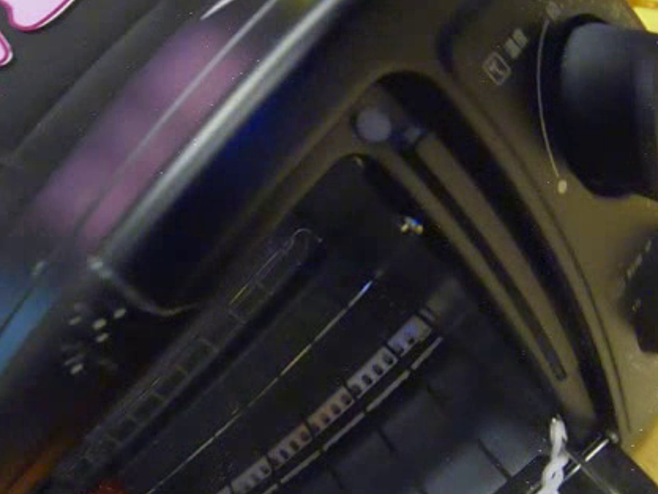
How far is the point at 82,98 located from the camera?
557 mm

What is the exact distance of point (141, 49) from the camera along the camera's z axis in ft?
1.892

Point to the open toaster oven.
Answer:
(354, 276)

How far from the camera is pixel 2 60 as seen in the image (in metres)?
0.502

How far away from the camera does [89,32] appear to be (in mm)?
544
